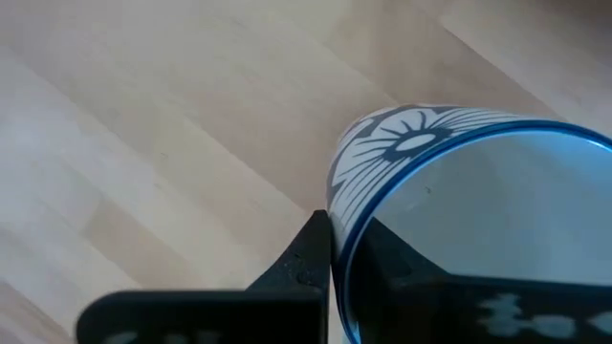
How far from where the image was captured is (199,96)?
0.213 meters

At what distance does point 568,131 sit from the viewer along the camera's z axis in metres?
0.084

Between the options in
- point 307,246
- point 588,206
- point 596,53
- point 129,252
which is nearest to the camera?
point 307,246

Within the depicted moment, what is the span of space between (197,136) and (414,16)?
15.8cm

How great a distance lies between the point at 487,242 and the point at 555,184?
0.032 metres

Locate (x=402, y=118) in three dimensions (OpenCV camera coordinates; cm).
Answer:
(3.4, -2.0, 11.1)

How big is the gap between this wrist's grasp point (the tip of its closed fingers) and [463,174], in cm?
5.9

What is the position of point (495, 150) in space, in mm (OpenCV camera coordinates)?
(71, -8, 115)

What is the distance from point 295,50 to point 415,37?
71 mm

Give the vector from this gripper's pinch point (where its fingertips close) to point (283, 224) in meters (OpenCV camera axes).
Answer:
(-0.026, 0.017, 0.110)

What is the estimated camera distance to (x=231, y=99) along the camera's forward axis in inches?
8.21

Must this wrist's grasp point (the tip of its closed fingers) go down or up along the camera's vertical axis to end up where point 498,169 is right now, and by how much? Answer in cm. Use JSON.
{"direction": "up", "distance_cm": 2.0}

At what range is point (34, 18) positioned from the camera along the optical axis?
8.85 inches

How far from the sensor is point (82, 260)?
10.33 inches

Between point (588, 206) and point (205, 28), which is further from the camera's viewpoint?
point (205, 28)

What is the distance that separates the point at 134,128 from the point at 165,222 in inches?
2.91

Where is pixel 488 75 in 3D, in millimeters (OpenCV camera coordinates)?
(105, -56, 176)

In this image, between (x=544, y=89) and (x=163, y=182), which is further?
(x=163, y=182)

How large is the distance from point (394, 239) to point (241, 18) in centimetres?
17.6

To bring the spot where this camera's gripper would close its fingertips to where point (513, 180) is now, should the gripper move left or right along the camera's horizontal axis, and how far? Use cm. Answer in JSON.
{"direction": "right", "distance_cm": 6.7}

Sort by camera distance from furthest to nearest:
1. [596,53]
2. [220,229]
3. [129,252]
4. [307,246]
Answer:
[129,252], [220,229], [596,53], [307,246]

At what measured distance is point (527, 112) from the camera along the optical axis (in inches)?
6.94

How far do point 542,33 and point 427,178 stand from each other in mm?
115

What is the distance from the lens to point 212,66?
20.7 centimetres

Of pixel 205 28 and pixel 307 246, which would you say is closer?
pixel 307 246

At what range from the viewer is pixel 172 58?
21.1 cm

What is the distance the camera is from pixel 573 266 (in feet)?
0.354
